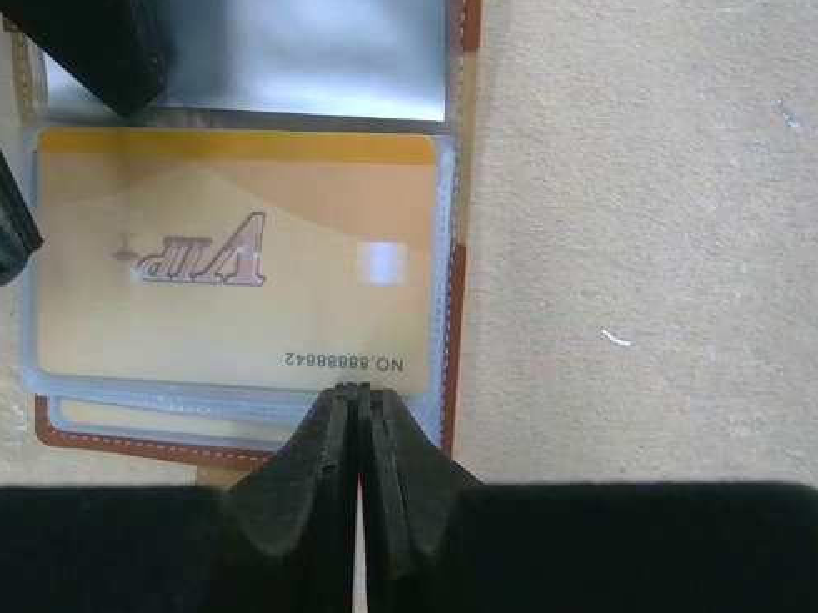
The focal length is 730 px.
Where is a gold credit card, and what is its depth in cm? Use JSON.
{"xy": [235, 257], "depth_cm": 15.3}
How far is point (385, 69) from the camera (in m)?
0.153
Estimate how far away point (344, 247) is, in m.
0.149
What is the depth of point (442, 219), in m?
0.149
